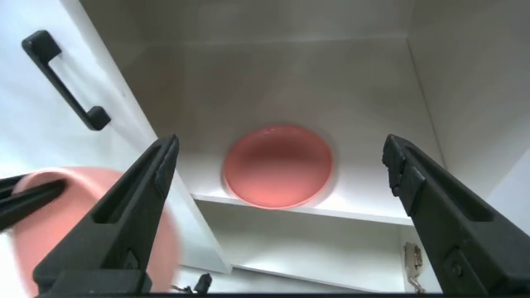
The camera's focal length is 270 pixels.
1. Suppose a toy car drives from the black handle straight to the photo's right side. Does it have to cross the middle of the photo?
yes
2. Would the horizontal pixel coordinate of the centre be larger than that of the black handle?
yes
